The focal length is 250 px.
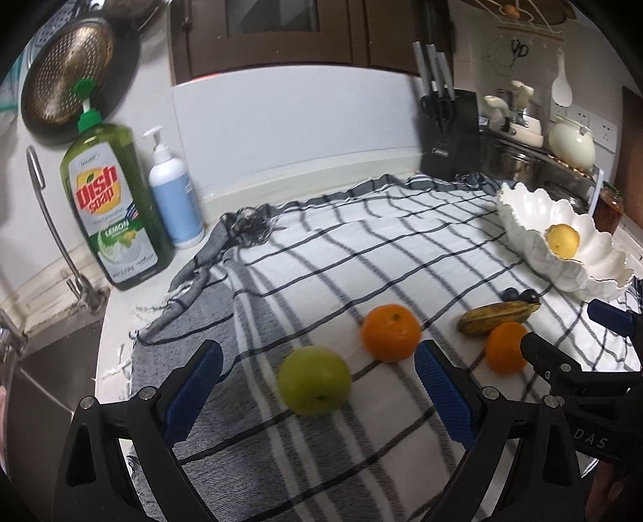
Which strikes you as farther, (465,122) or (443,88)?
(465,122)

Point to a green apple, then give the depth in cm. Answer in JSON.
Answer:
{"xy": [314, 381], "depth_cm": 13.6}

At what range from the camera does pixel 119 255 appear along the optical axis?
245 millimetres

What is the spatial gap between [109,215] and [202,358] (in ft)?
0.860

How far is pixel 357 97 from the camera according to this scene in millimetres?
394

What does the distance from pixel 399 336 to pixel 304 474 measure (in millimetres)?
118

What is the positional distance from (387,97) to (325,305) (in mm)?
467

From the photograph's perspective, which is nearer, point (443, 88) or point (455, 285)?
point (455, 285)

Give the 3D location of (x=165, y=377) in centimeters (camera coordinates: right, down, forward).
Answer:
(-13.8, 9.4, 17.7)

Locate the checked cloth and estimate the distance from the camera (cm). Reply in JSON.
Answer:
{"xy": [321, 249], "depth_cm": 30.9}

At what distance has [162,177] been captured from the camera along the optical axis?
10.37 inches

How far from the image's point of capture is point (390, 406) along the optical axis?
0.510 feet

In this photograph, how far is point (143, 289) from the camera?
0.276 meters

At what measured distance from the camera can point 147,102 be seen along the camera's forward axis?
23.5 cm

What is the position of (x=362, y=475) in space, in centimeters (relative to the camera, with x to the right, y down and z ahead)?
(2.8, 13.0, 11.8)

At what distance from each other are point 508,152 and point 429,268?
526mm

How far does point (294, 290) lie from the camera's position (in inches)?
10.15

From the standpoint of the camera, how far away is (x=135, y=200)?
234 mm

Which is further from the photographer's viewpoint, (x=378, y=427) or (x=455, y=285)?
(x=455, y=285)
